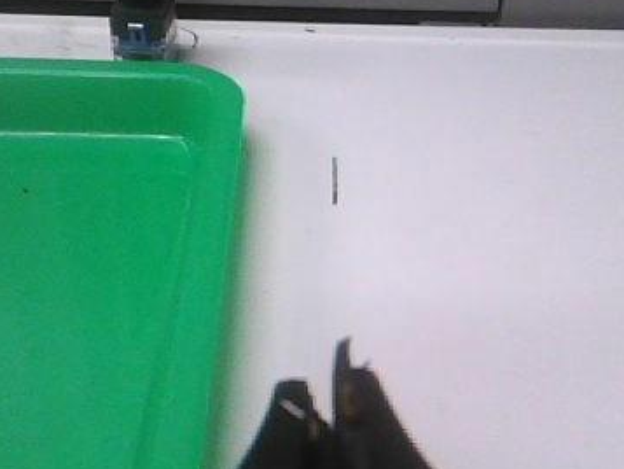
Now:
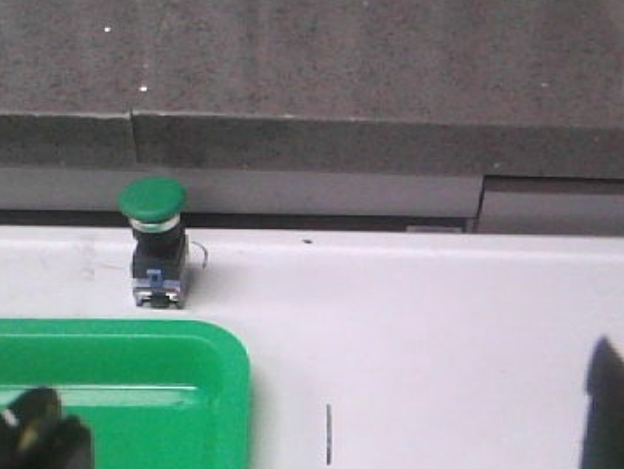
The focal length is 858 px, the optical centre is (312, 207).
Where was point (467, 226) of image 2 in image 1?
[488, 21]
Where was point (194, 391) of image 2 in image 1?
[178, 140]
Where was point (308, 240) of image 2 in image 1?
[311, 29]
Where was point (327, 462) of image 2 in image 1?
[333, 203]
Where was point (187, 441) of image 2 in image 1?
[173, 183]
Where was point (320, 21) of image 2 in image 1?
out of view
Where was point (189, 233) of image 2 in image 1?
[178, 21]
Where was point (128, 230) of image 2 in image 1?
[109, 17]
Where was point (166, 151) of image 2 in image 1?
out of view
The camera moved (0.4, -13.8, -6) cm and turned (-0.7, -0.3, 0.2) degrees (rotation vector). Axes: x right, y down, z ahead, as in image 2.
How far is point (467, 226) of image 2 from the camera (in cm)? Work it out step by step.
In image 1: (488, 21)
Lens distortion: small
Without the rotation = (488, 21) rotated by (0.7, 0.3, -0.2) degrees = (493, 9)
Parallax in y = 9 - 226 = -217 px
Pixels from centre = 9 - 207 = -198 px
Depth = (focal length * move down - pixels from centre * move ahead) / parallax = (858 * (-13.8) - (-198) * (-6)) / (-217) = (-11840.4 - 1188) / (-217) = -13028.4 / (-217) = 60.0 cm
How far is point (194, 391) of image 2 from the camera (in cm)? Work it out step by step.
In image 1: (178, 140)
Lens distortion: small
Without the rotation = (178, 140) rotated by (0.7, 0.3, -0.2) degrees = (182, 130)
Parallax in y = 130 - 391 = -261 px
Pixels from centre = 130 - 207 = -77 px
Depth = (focal length * move down - pixels from centre * move ahead) / parallax = (858 * (-13.8) - (-77) * (-6)) / (-261) = (-11840.4 - 462) / (-261) = -12302.4 / (-261) = 47.1 cm
